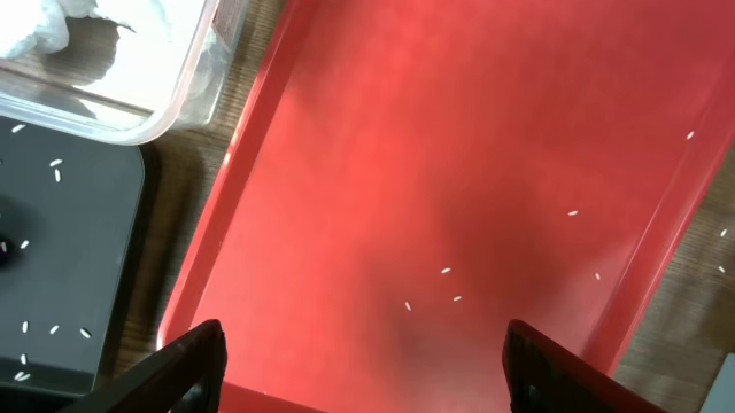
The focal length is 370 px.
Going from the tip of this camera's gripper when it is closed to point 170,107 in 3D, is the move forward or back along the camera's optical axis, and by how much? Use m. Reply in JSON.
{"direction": "forward", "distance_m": 0.033}

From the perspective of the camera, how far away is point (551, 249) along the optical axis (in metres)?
0.260

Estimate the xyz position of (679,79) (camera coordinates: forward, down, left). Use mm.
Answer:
(256, -89, -216)

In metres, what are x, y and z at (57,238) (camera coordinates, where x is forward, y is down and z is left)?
(0.214, 0.018, 0.180)

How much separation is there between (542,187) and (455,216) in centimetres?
6.4

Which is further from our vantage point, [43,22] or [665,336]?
[665,336]

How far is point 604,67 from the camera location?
0.811 ft

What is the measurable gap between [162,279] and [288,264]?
0.255 feet

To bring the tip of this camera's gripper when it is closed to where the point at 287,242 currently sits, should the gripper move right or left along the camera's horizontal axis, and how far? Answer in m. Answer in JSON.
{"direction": "left", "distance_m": 0.049}

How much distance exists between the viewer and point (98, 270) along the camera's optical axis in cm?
21.8

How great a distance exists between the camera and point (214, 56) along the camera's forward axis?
0.188 metres

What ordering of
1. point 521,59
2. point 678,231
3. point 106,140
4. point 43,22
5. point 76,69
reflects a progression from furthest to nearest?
point 678,231, point 521,59, point 76,69, point 43,22, point 106,140

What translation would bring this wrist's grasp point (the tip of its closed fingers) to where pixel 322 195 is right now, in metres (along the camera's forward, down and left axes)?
(0.138, -0.041, 0.028)

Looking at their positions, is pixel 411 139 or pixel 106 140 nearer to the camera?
pixel 106 140

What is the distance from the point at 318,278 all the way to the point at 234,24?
154mm

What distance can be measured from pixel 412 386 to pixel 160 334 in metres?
0.169

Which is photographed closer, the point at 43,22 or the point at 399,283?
the point at 43,22

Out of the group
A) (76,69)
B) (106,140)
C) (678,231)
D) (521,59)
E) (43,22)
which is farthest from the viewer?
(678,231)

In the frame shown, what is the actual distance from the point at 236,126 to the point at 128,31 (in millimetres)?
75

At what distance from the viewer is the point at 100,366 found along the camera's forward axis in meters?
0.213

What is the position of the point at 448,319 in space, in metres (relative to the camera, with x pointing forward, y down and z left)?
(0.257, 0.078, -0.056)

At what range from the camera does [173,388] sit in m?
0.071

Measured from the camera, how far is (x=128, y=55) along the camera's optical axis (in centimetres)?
20.6

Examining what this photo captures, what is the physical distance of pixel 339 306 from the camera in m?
0.245

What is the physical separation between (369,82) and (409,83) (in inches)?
0.99

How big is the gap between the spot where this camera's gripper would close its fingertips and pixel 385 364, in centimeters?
17.8

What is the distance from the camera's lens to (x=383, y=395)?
0.850ft
